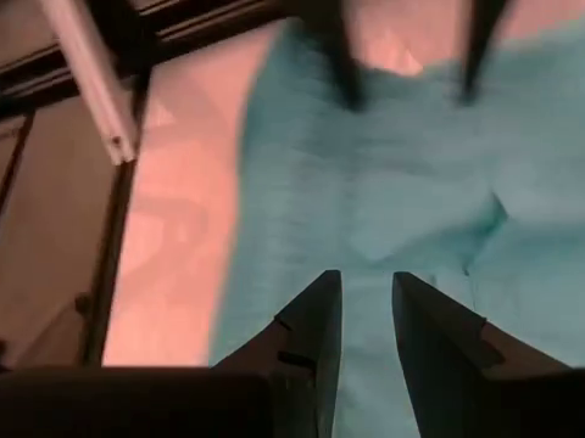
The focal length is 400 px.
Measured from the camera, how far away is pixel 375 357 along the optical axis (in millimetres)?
203

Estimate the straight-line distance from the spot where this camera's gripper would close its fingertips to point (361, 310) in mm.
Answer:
114

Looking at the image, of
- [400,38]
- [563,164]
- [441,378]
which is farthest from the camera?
[400,38]

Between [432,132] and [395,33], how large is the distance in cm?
10.4

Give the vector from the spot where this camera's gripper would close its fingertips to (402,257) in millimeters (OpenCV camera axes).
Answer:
(43, 3, 113)

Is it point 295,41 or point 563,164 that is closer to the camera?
point 563,164

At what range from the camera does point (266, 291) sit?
24.7 cm

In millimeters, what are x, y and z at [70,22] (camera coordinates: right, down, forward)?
(-167, -148, 312)

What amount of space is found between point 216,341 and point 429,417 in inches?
7.31

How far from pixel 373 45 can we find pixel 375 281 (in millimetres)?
196

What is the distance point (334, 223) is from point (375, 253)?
0.117ft

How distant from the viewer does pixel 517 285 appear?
7.64 inches

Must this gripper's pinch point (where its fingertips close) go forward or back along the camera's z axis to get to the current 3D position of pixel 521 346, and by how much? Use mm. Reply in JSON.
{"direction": "back", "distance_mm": 45}

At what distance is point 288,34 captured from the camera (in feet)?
1.127

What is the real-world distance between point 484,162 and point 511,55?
9.3cm

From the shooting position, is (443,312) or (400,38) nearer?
(443,312)

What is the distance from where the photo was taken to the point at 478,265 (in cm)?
20.6

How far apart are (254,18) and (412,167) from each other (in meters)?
0.213

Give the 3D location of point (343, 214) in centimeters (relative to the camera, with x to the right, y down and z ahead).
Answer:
(3.3, -0.3, 25.0)

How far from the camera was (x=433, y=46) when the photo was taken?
0.287 m

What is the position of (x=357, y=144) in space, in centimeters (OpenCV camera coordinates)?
(4.6, -5.2, 27.3)

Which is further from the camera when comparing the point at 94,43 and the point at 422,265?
the point at 94,43

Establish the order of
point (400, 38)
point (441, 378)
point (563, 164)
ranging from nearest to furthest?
point (441, 378) → point (563, 164) → point (400, 38)

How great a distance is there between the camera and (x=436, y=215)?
22.3cm

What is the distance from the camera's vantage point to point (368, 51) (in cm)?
30.9

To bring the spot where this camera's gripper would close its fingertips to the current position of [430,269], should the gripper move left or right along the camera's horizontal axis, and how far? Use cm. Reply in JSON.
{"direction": "right", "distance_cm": 5.7}

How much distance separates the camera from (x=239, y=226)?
0.911ft
